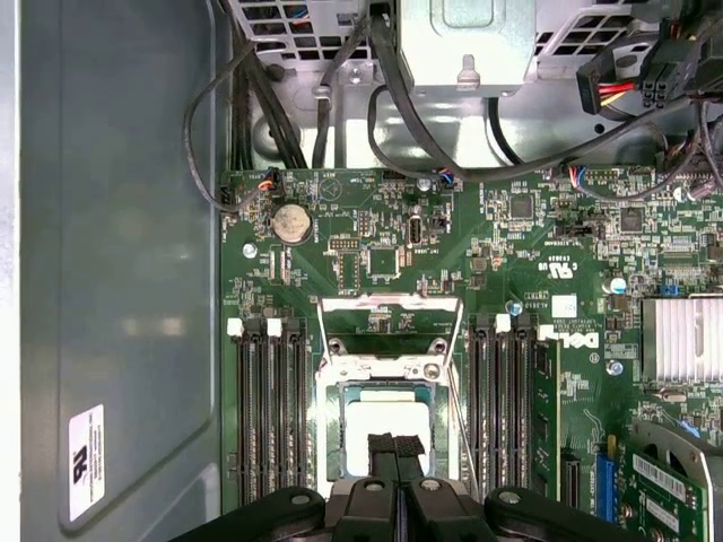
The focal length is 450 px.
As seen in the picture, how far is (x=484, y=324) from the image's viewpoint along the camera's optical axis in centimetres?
22.1

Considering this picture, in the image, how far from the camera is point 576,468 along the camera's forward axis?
226 mm

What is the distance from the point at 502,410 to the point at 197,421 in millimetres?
156

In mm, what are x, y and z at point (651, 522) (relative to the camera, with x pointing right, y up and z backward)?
(128, -108, -195)

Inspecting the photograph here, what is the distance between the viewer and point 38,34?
111 mm

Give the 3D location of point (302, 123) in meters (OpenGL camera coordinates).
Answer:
(-0.035, 0.089, -0.260)

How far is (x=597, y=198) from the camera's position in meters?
0.22

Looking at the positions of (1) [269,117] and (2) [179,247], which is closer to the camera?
(2) [179,247]

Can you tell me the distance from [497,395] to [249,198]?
16.5 centimetres

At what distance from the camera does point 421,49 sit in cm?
15.9

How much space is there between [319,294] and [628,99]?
7.83 inches

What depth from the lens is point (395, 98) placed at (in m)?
0.17

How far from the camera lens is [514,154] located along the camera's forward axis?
0.786 ft

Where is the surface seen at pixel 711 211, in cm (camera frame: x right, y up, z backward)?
(18.5, 3.4, -23.4)

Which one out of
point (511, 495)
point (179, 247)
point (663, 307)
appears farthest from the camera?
point (663, 307)

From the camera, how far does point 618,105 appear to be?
23.8 cm

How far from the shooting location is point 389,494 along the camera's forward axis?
0.11 meters

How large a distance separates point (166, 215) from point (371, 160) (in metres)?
0.12

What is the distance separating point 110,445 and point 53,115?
0.10 metres

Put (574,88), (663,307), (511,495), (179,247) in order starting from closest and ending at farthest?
(511,495) < (179,247) < (663,307) < (574,88)

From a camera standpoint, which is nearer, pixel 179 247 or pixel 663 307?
pixel 179 247

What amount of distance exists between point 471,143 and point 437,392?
13.9 cm

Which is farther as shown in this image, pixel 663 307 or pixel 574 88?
pixel 574 88
